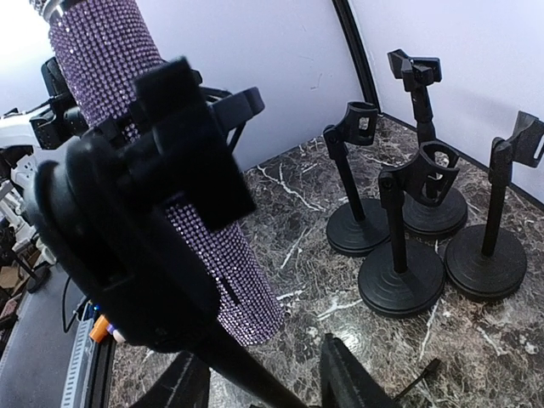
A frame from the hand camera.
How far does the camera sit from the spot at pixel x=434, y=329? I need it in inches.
Around 10.2 in
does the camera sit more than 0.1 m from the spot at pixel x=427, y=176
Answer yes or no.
Yes
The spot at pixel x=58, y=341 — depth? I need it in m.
Around 0.479 m
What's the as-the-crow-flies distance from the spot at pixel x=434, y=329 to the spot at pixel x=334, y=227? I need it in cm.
Around 21.4 cm
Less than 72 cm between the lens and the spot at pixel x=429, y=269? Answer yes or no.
Yes
